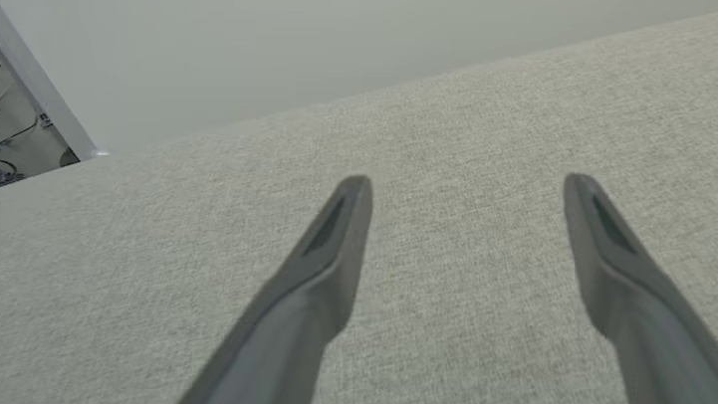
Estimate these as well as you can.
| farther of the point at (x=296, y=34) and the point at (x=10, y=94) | The point at (x=10, y=94). |
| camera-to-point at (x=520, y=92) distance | 269mm. |
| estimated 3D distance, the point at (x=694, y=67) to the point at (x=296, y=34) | 419mm. |
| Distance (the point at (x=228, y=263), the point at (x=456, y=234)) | 98mm. |
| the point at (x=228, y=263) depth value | 221mm. |
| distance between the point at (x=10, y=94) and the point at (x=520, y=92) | 1954mm. |
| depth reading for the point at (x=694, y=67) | 239mm. |
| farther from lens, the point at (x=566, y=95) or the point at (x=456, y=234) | The point at (x=566, y=95). |
